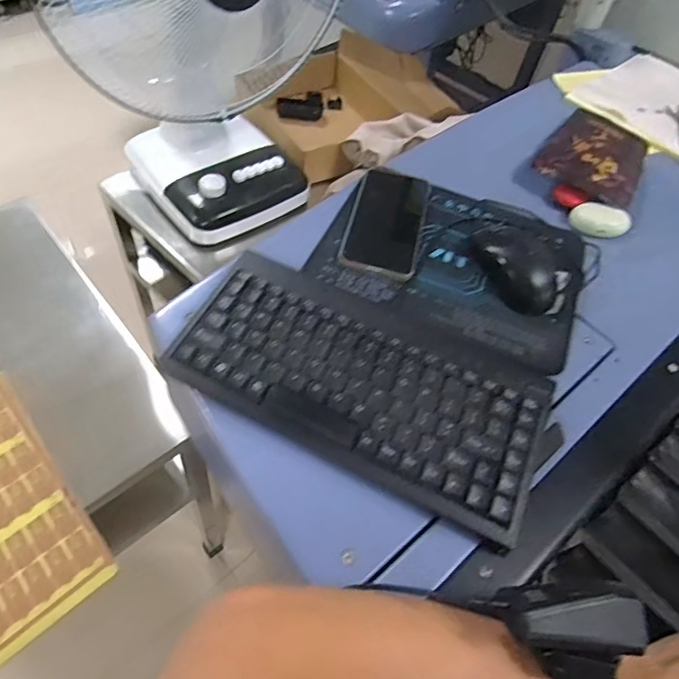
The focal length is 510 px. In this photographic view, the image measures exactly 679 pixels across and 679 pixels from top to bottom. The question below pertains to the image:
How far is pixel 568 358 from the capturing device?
475 millimetres

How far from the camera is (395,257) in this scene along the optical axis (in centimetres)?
50.7

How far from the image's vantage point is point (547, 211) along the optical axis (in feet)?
2.153

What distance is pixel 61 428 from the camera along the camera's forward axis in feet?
2.122

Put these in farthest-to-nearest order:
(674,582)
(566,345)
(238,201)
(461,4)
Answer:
(461,4) → (238,201) → (566,345) → (674,582)

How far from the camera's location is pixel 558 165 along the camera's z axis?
2.113ft

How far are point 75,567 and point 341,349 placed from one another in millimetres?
420

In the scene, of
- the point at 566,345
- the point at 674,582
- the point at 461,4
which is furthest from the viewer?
the point at 461,4

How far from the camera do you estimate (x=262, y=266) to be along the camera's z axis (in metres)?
0.458

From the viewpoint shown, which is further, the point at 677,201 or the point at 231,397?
the point at 677,201

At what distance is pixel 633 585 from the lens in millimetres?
402

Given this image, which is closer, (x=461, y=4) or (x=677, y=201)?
(x=677, y=201)

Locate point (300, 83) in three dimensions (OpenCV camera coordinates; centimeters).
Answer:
(-9.9, -62.6, 120.9)

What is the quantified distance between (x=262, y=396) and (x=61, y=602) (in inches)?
14.31

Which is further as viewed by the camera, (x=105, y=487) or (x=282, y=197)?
(x=282, y=197)

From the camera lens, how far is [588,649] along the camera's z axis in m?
0.276

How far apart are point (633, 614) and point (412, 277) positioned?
311mm

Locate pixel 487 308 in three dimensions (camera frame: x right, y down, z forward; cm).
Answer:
(13.9, -3.0, 49.9)

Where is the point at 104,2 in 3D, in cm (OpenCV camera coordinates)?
(-30.6, -43.8, 61.8)

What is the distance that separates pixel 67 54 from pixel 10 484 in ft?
1.805

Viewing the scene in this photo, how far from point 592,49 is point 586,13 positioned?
0.178 ft

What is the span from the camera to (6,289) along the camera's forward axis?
0.795 m

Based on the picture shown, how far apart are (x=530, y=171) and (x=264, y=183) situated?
1.442ft
